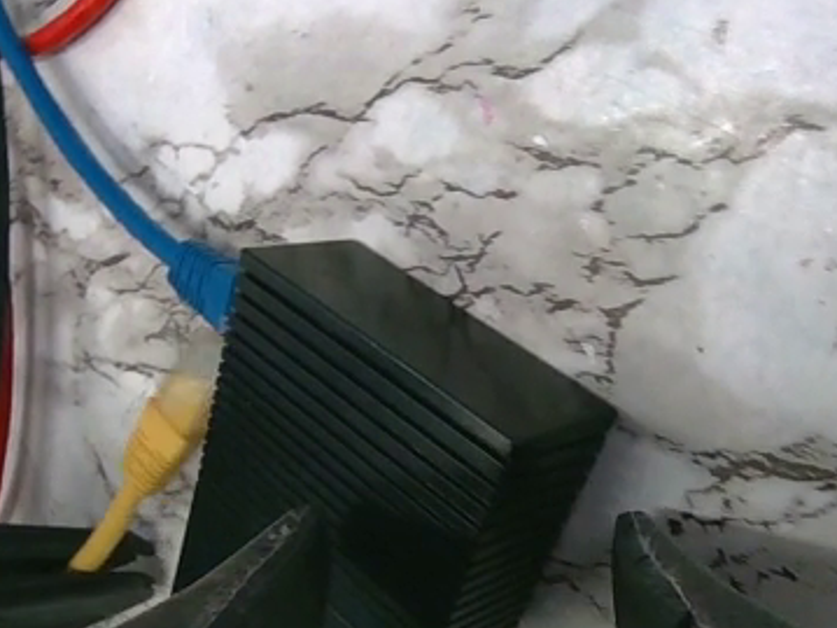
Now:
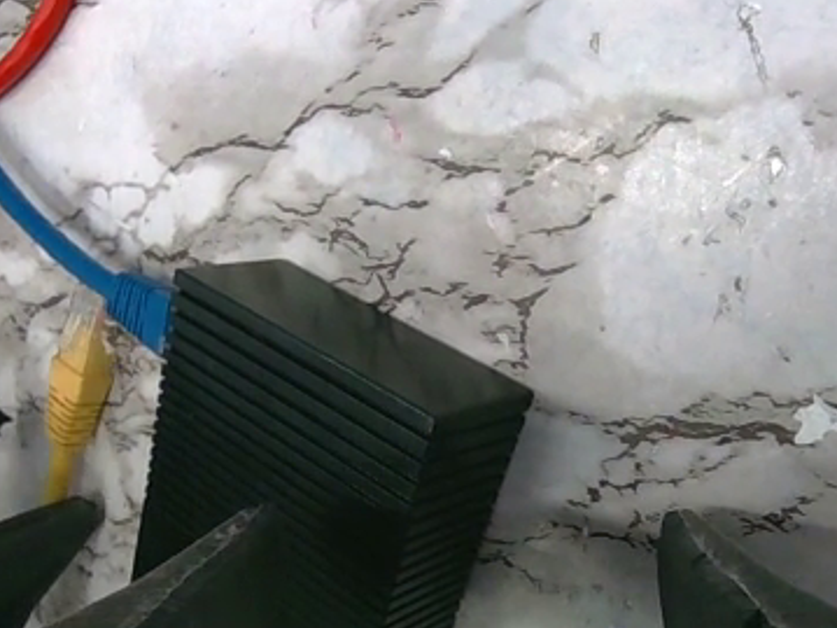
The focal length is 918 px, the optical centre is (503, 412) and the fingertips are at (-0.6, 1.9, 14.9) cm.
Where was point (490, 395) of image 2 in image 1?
[570, 410]
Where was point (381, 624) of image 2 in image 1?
out of view
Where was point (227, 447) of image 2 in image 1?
[285, 442]
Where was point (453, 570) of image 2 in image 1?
[514, 591]
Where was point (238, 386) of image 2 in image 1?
[300, 379]
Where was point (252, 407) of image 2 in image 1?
[314, 403]
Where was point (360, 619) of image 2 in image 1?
out of view
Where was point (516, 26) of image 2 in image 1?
[630, 7]
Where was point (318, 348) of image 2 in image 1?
[385, 347]
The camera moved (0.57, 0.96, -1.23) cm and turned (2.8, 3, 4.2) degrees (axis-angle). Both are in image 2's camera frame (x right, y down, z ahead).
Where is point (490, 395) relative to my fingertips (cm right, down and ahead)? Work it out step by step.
Same point in image 1: (570, 410)
Lens distortion: small
With the camera's turn undone = (570, 410) rotated by (-2.8, -3, -4.2) degrees = (523, 452)
Parallax in y = 452 − 395 = 57 px
Pixels from centre = 452 − 412 = 40 px
Depth = (focal length × move down − pixels from centre × move ahead) / parallax = (918 × 0.96 − 40 × (-1.23)) / 57 = (881.28 − (-49.2)) / 57 = 930.48 / 57 = 16.3 cm
Right of the camera = (x − centre x) × depth / focal length = (490 − 503) × 16.3 / 918 = -0.2 cm
Down from the camera = (y − centre y) × depth / focal length = (395 − 412) × 16.3 / 918 = -0.3 cm
Offset = (right, down, depth) − fingertips = (-0.2, -0.3, 16.3) − (-0.6, 1.9, 14.9) = (0.4, -2.2, 1.4) cm
Would closing now pinch that exact spot? no
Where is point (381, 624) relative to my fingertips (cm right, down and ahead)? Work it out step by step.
Same point in image 1: out of view, so can't triangulate
Depth ≈ 15.6 cm
Right of the camera = (x − centre x) × depth / focal length = (381 − 503) × 15.6 / 918 = -2.1 cm
Down from the camera = (y − centre y) × depth / focal length = (624 − 412) × 15.6 / 918 = 3.6 cm
Offset = (right, down, depth) − fingertips = (-2.1, 3.6, 15.6) − (-0.6, 1.9, 14.9) = (-1.5, 1.7, 0.7) cm
Would closing now pinch that exact spot? maybe
